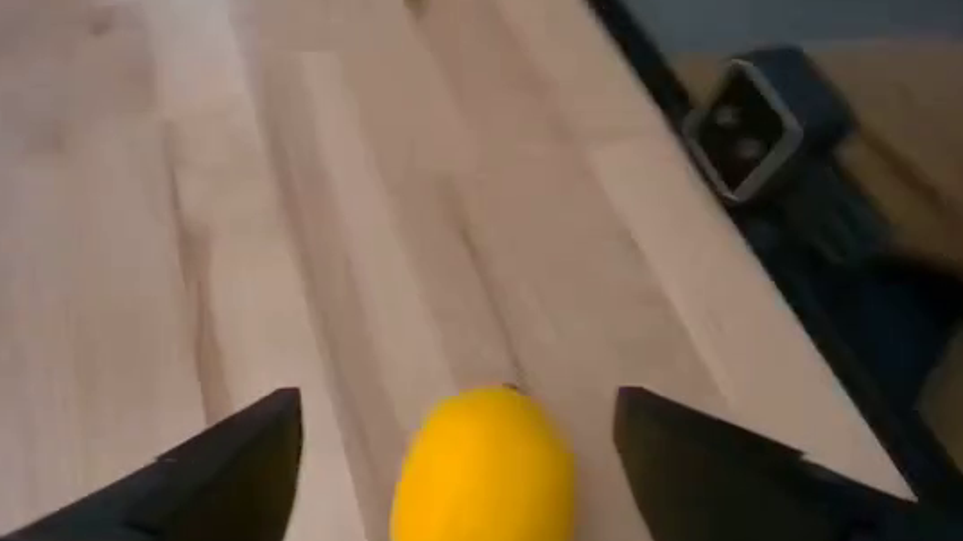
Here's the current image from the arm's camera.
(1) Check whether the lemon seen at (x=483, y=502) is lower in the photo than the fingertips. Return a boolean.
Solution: True.
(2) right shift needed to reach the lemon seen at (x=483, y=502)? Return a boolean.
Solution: True
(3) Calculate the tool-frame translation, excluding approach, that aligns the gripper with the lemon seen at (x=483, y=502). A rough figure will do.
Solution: Move the gripper 1 centimeter to the right and 4 centimeters down.
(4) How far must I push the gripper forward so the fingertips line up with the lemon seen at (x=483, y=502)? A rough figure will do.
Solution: 3 centimeters along the approach axis.
